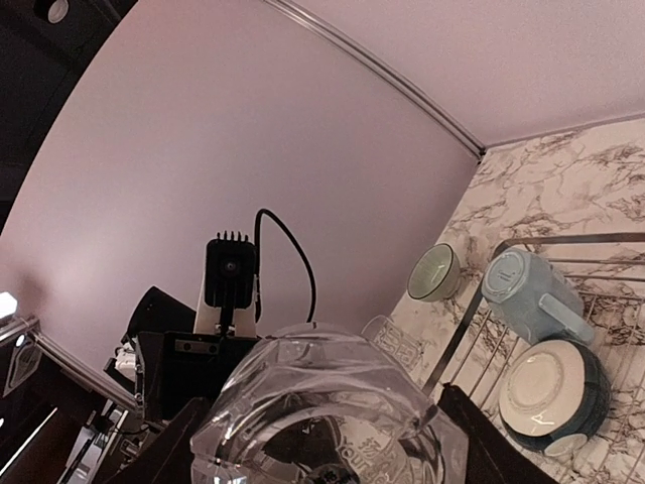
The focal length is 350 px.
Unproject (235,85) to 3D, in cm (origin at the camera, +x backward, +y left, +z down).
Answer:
(-72.6, 18.0, -35.1)

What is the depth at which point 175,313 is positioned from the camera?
31.1cm

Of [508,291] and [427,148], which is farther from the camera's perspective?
[427,148]

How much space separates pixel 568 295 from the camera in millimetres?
276

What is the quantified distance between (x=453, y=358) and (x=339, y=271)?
14.25 inches

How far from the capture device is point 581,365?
0.218m

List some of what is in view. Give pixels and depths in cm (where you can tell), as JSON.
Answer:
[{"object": "light blue mug", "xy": [529, 292], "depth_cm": 27.2}, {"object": "grey-green bowl", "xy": [434, 272]}]

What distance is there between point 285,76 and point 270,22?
155 millimetres

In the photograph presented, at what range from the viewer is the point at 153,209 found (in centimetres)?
71.2

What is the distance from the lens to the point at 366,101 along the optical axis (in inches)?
30.77

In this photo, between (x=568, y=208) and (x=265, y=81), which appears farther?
(x=265, y=81)

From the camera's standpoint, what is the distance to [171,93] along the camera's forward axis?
700 mm

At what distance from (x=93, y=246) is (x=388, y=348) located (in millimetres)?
689

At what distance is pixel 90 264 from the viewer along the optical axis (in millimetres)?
691

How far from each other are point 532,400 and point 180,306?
33.6 centimetres

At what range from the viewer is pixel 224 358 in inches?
9.20

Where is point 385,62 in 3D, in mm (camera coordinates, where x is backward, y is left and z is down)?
(-755, -172, -429)

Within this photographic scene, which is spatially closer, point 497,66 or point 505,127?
point 497,66
